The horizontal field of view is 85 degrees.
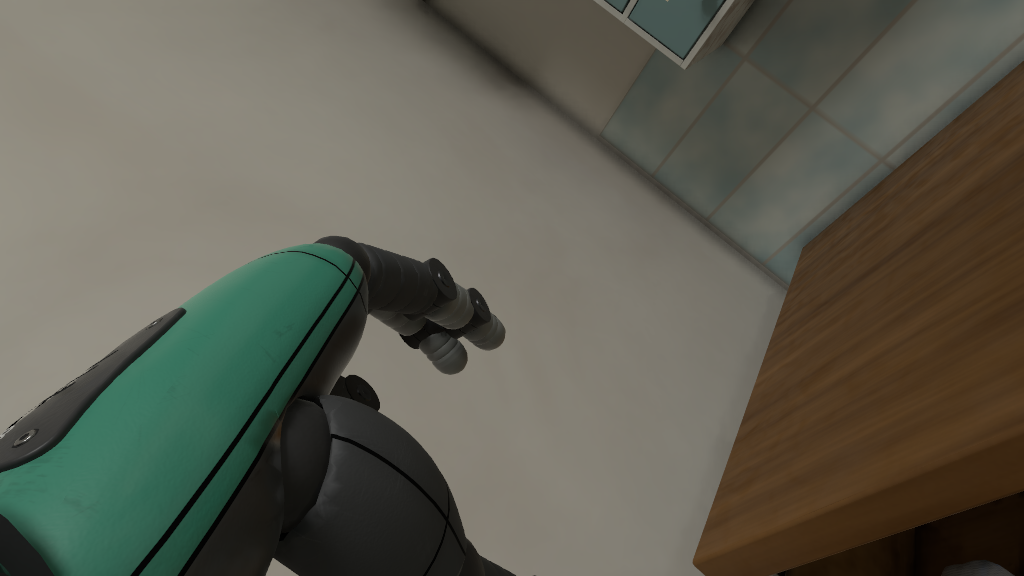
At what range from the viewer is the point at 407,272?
0.525 ft

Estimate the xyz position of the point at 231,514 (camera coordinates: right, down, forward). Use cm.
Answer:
(-3.7, 3.0, 7.5)

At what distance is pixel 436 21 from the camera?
1027 millimetres

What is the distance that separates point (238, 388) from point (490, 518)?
45.7 cm

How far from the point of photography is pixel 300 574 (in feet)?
0.32

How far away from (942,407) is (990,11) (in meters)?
0.59

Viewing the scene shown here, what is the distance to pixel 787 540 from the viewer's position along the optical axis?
40.0cm

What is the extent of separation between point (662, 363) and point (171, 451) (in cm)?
69.1

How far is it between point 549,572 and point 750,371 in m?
0.44

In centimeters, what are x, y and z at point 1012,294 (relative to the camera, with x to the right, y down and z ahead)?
(32.6, 0.4, 36.6)

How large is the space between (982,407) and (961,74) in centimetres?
59.2

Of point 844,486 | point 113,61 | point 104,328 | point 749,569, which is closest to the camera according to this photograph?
point 844,486

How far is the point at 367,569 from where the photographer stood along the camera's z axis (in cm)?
9.6

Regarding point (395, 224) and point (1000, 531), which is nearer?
point (1000, 531)

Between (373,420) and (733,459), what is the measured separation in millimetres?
524

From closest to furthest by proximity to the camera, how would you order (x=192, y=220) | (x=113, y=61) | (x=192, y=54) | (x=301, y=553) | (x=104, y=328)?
(x=301, y=553) < (x=104, y=328) < (x=192, y=220) < (x=113, y=61) < (x=192, y=54)

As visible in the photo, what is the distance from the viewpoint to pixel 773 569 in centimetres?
42.1

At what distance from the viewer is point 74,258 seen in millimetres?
489

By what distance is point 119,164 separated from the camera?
1.856ft

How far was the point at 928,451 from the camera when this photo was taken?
327 millimetres

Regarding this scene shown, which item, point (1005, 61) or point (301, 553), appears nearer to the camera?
point (301, 553)

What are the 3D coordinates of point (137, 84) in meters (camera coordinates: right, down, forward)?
(-0.426, -0.231, 0.640)
